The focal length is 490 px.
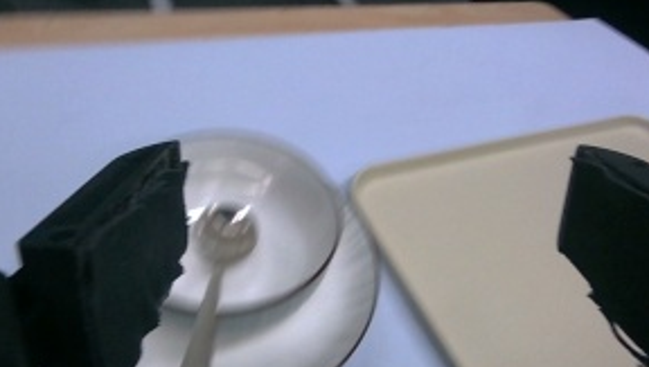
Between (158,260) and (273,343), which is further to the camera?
(273,343)

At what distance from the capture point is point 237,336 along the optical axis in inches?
9.97

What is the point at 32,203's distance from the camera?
0.31 metres

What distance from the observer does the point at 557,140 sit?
466 mm

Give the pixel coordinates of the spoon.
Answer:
(210, 282)

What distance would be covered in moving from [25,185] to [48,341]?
0.29m

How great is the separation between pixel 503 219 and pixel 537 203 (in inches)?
1.69

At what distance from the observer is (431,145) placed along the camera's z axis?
1.399 feet

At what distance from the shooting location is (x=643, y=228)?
0.08 meters

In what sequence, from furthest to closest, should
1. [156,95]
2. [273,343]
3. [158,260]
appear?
[156,95] > [273,343] > [158,260]

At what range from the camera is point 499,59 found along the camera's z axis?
1.881ft

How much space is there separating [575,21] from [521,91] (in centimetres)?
28.1

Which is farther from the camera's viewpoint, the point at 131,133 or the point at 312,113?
the point at 312,113

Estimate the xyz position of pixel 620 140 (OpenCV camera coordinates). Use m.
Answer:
(0.301, -0.044, 0.490)

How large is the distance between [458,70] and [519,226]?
22.3 centimetres

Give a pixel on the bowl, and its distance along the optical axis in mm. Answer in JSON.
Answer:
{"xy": [287, 224], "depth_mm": 282}

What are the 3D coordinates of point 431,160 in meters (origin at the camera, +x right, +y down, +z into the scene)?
(0.088, -0.019, 0.400)

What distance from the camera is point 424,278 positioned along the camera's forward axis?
32.1 centimetres

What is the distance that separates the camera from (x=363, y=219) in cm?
34.1
